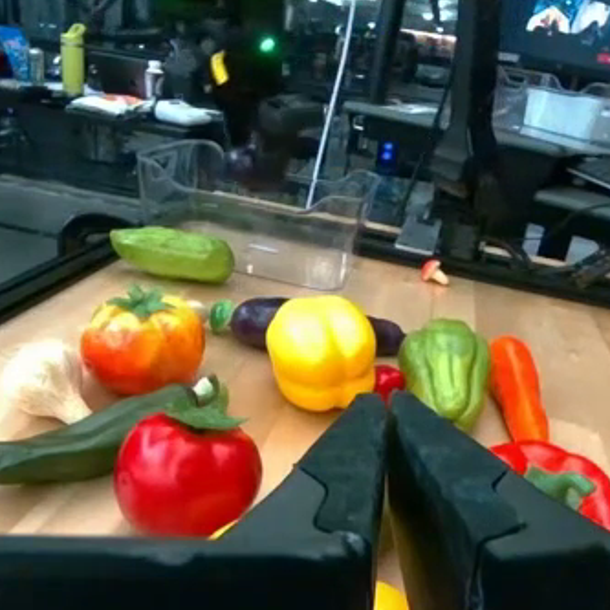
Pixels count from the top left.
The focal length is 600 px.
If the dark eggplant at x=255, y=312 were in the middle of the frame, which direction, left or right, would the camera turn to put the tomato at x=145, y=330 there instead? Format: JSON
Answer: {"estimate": "left"}
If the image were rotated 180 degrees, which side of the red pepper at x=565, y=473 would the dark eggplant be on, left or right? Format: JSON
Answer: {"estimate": "right"}
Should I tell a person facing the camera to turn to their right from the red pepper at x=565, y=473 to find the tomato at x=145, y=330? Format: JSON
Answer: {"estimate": "yes"}
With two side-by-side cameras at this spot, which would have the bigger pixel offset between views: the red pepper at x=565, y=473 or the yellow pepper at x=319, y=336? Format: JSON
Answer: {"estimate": "the red pepper"}
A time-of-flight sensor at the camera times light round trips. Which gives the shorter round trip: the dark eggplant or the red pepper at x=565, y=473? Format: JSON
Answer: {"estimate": "the red pepper"}
